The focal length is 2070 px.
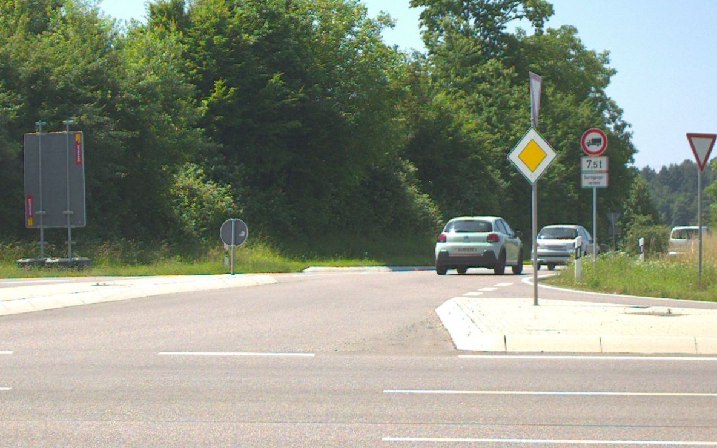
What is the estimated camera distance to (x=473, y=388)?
1794cm

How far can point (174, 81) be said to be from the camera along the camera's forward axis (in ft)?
237

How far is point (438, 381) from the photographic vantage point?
18.7 metres

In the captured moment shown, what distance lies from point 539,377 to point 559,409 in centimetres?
266

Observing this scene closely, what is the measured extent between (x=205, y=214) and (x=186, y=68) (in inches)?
219

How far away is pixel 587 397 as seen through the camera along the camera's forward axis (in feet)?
57.6

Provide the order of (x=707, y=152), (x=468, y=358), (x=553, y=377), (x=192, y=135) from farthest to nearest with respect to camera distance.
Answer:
(x=192, y=135), (x=707, y=152), (x=468, y=358), (x=553, y=377)

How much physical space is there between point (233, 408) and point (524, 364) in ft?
16.7

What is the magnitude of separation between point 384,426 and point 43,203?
54106 mm

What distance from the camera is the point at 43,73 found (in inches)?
2616

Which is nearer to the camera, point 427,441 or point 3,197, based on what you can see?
point 427,441

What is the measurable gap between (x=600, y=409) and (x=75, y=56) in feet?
180

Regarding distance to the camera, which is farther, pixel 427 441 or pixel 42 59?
pixel 42 59

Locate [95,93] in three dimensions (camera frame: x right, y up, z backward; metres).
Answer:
(-8.97, 4.43, -70.61)

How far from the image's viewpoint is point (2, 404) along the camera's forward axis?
16427 mm

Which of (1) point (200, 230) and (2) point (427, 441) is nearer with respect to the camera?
(2) point (427, 441)

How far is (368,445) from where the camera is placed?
46.1ft

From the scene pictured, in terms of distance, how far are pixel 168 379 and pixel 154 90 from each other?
53.6 meters

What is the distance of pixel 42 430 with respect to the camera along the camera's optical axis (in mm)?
14792

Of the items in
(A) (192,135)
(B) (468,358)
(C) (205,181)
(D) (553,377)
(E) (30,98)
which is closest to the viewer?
(D) (553,377)

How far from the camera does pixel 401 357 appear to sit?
21162mm

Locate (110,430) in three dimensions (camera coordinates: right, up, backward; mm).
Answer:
(-1776, -1467, -14791)

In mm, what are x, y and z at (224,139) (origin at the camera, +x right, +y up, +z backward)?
(-4801, 3008, -74297)
